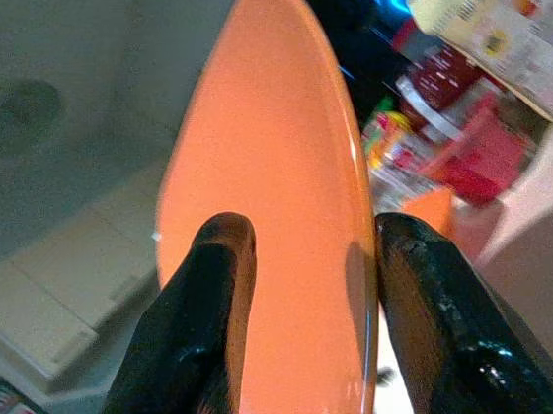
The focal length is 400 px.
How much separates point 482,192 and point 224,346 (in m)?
0.467

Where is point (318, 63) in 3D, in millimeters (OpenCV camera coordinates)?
(13, -43, 117)

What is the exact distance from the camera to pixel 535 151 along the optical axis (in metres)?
0.430

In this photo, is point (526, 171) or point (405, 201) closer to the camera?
point (526, 171)

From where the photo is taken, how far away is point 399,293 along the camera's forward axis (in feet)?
0.257

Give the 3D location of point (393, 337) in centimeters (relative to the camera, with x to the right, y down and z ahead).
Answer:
(2.5, 2.8, 8.5)

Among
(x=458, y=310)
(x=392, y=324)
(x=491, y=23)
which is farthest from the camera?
(x=491, y=23)

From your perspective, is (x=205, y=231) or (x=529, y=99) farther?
(x=529, y=99)

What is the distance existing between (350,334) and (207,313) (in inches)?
2.18

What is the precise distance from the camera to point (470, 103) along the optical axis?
0.509 meters

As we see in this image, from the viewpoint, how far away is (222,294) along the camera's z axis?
0.068 meters

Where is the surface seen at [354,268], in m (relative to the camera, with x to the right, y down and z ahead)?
(0.019, 0.015, 0.099)

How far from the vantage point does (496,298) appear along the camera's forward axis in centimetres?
6.7

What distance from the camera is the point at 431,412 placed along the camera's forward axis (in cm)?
6.5

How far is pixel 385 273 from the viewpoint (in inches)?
3.40

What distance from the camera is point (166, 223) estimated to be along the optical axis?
0.303m

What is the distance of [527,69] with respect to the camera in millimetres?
393

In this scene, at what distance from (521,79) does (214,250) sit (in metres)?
0.440

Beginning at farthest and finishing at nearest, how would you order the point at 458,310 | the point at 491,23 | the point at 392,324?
the point at 491,23 > the point at 392,324 > the point at 458,310

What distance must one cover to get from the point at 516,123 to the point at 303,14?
1.321ft

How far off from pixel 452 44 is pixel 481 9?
1.83 inches

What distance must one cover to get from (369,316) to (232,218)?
3.9 cm

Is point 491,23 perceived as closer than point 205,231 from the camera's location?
No
